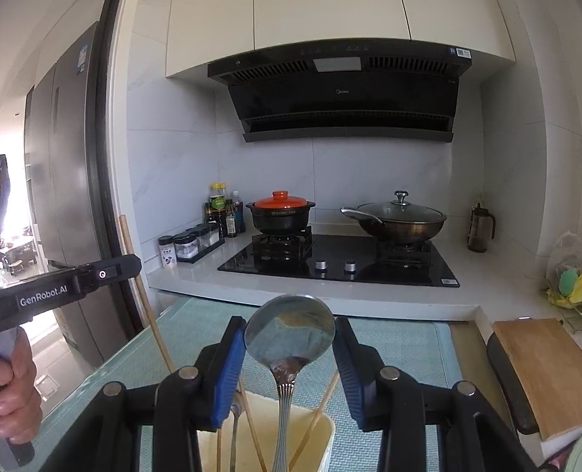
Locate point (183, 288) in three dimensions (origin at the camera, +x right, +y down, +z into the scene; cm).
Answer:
(-34.0, 16.2, 77.2)

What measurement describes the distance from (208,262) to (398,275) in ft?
2.09

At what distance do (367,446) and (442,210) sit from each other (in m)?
1.00

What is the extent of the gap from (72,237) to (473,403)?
126.7cm

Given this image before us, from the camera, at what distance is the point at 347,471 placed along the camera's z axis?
0.25 metres

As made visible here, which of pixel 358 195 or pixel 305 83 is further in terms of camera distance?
pixel 358 195

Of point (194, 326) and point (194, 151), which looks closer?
point (194, 326)

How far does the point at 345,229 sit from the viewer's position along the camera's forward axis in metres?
1.15

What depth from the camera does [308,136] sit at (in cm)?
102.6

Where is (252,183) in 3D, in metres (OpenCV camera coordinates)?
(-0.181, -0.251, 1.226)

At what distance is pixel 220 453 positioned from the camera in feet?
0.81

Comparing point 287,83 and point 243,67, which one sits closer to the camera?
point 243,67

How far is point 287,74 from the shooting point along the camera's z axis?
83.8 centimetres

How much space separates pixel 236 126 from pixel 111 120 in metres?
0.65

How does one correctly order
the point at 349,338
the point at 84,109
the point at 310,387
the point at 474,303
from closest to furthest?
the point at 349,338 < the point at 310,387 < the point at 474,303 < the point at 84,109

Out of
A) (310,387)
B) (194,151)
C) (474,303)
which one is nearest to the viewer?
(310,387)

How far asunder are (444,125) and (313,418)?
1053mm

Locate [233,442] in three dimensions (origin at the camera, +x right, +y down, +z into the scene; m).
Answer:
(-0.073, 0.260, 0.250)

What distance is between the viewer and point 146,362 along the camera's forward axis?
1.570 ft

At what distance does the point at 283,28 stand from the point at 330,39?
15.8 centimetres

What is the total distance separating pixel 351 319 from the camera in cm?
62.1

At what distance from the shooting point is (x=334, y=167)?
1109 mm

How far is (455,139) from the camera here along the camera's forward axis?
3.003 feet
